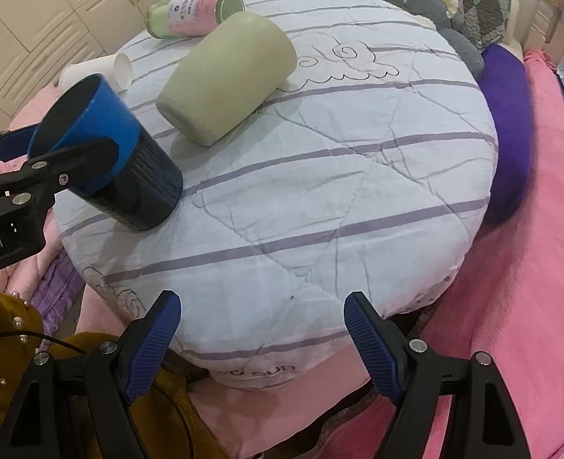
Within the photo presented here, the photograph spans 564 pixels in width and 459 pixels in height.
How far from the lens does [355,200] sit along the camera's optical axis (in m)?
0.17

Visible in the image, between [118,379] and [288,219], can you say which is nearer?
[118,379]

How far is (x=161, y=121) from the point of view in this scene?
0.22m

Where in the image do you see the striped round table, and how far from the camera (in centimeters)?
[349,192], 16.8 centimeters

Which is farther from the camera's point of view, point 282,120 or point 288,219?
point 282,120

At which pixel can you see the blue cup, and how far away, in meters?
[130, 170], 0.129 meters

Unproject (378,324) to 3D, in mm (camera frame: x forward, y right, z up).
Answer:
(89, 37, -36)

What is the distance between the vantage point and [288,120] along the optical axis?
0.637 ft

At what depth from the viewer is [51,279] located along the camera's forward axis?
0.58 meters

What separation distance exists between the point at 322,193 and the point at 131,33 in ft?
6.80

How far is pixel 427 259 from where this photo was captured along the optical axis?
0.504ft

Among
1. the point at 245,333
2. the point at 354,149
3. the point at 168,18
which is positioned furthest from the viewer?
the point at 168,18

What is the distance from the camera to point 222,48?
14.8 centimetres

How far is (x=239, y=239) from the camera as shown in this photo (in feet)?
0.55

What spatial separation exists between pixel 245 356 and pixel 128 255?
118 millimetres

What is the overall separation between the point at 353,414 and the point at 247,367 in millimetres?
493

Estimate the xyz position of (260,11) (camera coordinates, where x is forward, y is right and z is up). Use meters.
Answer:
(0.271, -0.023, 0.312)

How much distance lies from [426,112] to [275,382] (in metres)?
0.29

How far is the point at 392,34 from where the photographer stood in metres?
0.22
